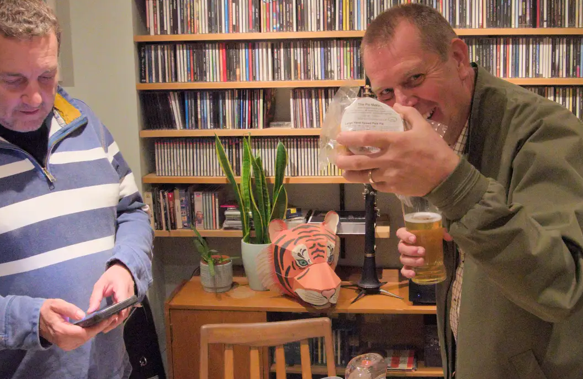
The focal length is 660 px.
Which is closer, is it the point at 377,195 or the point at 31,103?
the point at 31,103

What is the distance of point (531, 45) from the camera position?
294cm

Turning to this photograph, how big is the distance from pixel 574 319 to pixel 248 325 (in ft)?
3.21

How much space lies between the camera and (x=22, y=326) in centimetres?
152

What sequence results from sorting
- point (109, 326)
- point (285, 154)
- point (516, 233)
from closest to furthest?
point (516, 233) < point (109, 326) < point (285, 154)

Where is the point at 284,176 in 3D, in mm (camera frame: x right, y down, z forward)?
(-31, -61, 3135)

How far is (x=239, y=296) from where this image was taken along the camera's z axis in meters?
2.97

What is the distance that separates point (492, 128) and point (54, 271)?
112 cm

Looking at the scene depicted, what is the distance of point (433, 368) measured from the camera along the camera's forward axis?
288cm

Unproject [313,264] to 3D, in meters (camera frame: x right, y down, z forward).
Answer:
(0.09, 0.31, 2.76)

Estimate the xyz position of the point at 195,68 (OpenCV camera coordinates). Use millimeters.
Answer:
(-455, -575, 3166)

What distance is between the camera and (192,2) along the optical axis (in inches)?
123

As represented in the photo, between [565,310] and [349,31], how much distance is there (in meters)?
2.18

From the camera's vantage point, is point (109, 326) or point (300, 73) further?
point (300, 73)

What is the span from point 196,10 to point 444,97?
2.03 metres

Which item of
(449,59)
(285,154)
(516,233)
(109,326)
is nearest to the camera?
(516,233)

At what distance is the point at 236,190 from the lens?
9.70 feet

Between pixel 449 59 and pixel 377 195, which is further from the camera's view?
pixel 377 195

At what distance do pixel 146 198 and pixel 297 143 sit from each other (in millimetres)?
789

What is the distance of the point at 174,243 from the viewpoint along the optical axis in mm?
3490

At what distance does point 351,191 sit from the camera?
3.32 m

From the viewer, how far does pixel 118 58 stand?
10.3ft

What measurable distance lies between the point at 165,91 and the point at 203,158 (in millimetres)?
372
